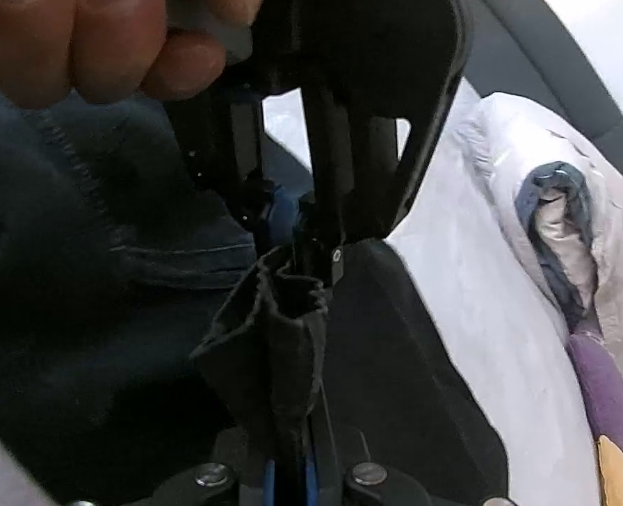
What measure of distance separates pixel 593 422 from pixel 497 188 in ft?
2.325

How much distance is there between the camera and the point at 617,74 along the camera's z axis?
1669mm

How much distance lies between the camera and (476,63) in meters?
1.885

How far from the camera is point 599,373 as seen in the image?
1.049 meters

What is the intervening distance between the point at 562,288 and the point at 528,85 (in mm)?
1114

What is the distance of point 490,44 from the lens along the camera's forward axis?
1.823m

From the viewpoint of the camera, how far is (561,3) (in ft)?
5.364

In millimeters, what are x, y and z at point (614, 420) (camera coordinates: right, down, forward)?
(865, 451, 915)

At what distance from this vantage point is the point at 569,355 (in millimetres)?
1103

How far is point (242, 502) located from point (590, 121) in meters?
2.392

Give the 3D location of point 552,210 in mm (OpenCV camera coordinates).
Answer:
(763, -141, 1198)

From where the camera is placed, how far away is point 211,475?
0.079m

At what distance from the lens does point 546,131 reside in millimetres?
1130

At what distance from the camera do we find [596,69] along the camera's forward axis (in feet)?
5.604

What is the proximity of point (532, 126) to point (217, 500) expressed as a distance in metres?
1.298

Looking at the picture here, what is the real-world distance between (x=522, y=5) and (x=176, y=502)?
233.9cm

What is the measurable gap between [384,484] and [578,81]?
7.676ft

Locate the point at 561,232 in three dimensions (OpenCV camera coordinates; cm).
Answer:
(82.0, -7.7, 123.3)
